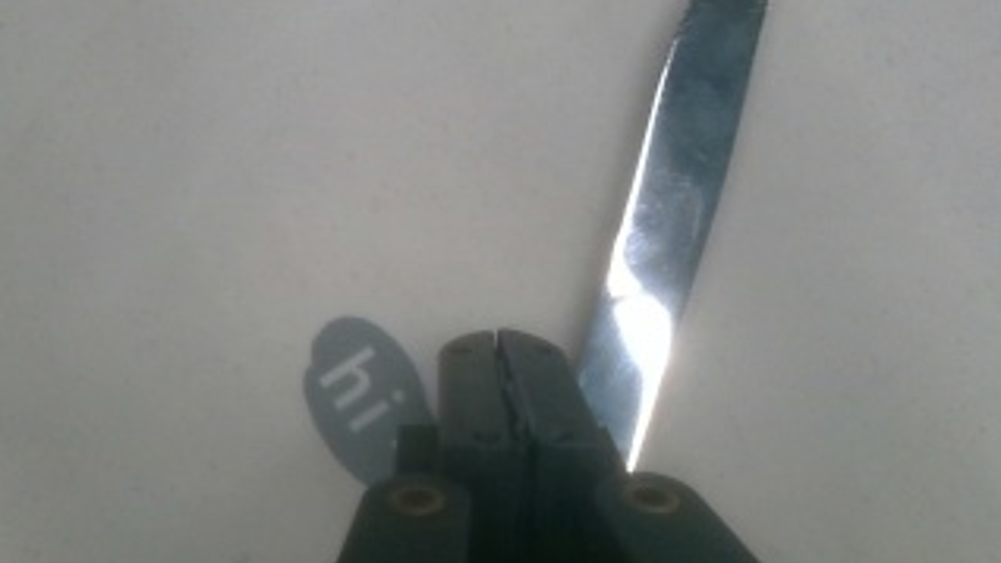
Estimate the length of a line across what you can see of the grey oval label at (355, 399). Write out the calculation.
Physical size ≈ 1.9 cm
Edge pixels: (313, 421), (415, 370)
Size in the image = sqrt((415 - 313)^2 + (421 - 370)^2) = 114 px
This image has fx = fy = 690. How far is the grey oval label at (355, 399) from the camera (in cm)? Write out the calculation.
Depth = focal length * physical size / size in the image = 690 * 1.9 / 114 = 11.5 cm
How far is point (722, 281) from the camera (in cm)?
12.1
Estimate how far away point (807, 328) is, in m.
0.120
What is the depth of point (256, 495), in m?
0.115
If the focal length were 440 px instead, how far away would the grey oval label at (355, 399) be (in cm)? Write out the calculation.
Depth = focal length * physical size / size in the image = 440 * 1.9 / 114 = 7.3 cm
